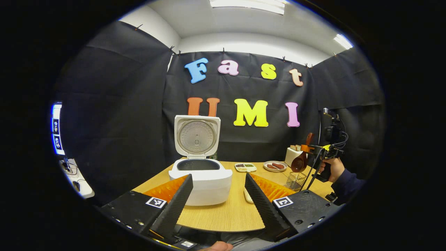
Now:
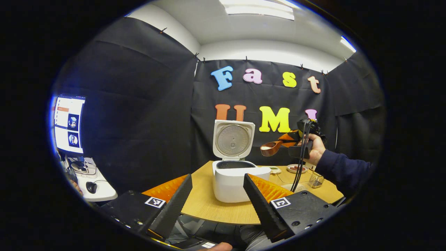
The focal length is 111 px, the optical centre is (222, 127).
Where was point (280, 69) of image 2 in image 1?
[259, 60]
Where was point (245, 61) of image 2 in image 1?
[221, 53]
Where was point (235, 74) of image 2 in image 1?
[209, 66]
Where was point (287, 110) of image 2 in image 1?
[265, 103]
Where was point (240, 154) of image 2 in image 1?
[207, 152]
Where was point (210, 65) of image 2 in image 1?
[185, 58]
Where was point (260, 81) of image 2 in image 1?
[236, 72]
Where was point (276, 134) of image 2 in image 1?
[252, 128]
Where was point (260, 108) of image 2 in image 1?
[235, 100]
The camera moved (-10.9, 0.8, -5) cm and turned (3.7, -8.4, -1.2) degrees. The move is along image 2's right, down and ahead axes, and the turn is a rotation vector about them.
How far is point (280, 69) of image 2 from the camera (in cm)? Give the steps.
In image 1: (259, 60)
Lens distortion: too large to triangulate
Depth ≈ 101.7 cm
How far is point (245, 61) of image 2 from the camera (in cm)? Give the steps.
In image 1: (221, 53)
Lens distortion: too large to triangulate
Depth ≈ 109.9 cm
